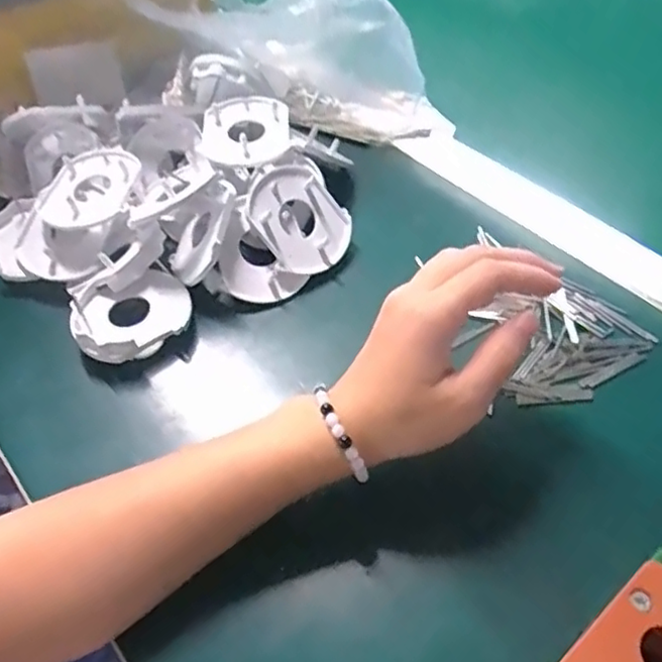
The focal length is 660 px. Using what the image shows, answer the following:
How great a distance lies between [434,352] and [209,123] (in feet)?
0.850

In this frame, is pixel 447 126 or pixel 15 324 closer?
pixel 15 324

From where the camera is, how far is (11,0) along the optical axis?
0.450 metres

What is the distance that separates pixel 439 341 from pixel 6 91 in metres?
0.469

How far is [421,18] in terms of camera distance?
160.1 cm

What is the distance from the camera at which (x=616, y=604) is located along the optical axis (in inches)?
8.83

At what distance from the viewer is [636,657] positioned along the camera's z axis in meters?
0.215

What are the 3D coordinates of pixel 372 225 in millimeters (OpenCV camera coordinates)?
(29, -74, 458)

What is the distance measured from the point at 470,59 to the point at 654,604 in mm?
1587

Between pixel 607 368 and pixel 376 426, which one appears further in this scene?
pixel 607 368

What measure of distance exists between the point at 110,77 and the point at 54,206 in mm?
234

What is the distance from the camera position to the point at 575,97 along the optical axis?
171.0 cm

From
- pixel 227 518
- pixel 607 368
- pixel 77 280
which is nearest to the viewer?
pixel 227 518

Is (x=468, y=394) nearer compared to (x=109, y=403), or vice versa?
(x=468, y=394)

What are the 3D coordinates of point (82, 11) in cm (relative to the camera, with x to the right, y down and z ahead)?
(-20.9, -26.8, 55.0)

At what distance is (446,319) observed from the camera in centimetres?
27.8

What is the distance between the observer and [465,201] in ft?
1.527

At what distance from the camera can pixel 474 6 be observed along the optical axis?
4.982 feet

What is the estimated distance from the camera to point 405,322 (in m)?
0.281

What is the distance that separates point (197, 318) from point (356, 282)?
10.5 cm

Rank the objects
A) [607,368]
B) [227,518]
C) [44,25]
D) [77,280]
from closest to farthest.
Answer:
[227,518] < [607,368] < [77,280] < [44,25]

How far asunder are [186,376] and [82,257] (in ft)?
0.368

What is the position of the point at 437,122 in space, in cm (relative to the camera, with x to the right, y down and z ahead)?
(8.7, -17.0, 53.7)
